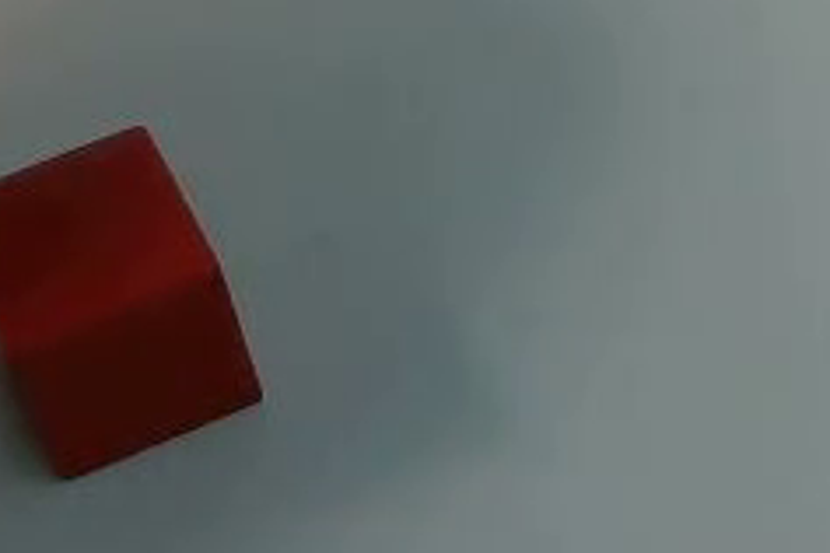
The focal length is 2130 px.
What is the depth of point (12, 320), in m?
0.447
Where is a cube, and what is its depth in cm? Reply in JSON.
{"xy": [99, 299], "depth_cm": 44.7}
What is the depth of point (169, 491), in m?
0.479
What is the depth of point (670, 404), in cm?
47.9
